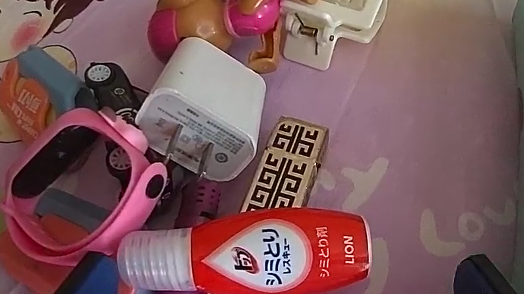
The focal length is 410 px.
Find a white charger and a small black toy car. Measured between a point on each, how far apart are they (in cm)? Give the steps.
White charger: at (203, 106), depth ≈ 13.0 cm
Small black toy car: at (107, 83), depth ≈ 15.3 cm
Difference across the image ≈ 4.7 cm
Depth difference = 15.3 − 13.0 = 2.3 cm
Distance = √(difference across the image² + depth difference²) = √(4.7² + 2.3²) = 5.2 cm
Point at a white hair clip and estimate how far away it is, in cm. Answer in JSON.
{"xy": [341, 8], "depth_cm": 16.9}
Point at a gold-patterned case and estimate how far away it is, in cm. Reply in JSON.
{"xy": [282, 179], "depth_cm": 14.4}
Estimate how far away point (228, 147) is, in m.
0.138
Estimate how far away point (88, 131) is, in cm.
13.0
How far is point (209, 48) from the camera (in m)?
0.155
